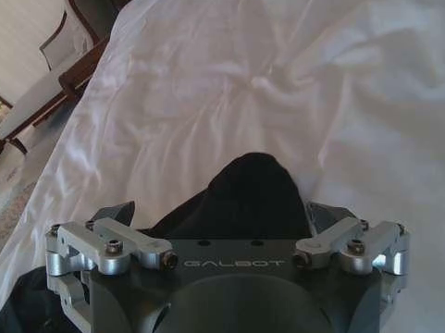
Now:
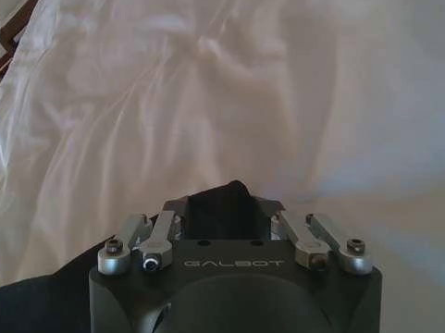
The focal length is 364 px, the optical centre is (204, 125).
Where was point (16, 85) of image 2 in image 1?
[91, 114]
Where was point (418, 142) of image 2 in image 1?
[385, 126]
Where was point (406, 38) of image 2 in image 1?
[384, 75]
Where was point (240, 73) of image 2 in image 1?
[282, 98]
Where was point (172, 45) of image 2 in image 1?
[232, 82]
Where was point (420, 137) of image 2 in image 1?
[386, 124]
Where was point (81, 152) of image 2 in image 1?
[163, 152]
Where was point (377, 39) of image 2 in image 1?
[368, 75]
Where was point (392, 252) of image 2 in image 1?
[368, 178]
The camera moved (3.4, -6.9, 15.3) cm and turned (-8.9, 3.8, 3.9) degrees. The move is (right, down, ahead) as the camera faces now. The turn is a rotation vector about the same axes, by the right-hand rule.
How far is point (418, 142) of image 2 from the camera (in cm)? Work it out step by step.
Match in image 1: (385, 126)
Lens distortion: small
Without the rotation = (385, 126) rotated by (8.9, -3.8, -3.9) degrees = (356, 58)
Disparity in y = 58 - 142 = -84 px
Pixels from centre = 58 - 125 = -67 px
Depth = (focal length * move down - pixels from centre * move ahead) / disparity = (364 * (-6.9) - (-67) * 15.3) / (-84) = (-2511.6 - (-1025.1)) / (-84) = -1486.5 / (-84) = 17.7 cm
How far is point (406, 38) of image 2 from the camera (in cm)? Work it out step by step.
Match in image 1: (384, 75)
Lens distortion: small
Without the rotation = (384, 75) rotated by (8.9, -3.8, -3.9) degrees = (355, 7)
Disparity in x = 355 - 406 = -51 px
Pixels from centre = 355 - 204 = 151 px
Depth = (focal length * move right - pixels from centre * move ahead) / disparity = (364 * 3.4 - 151 * 15.3) / (-51) = (1237.6 - 2310.3) / (-51) = -1072.7 / (-51) = 21.0 cm
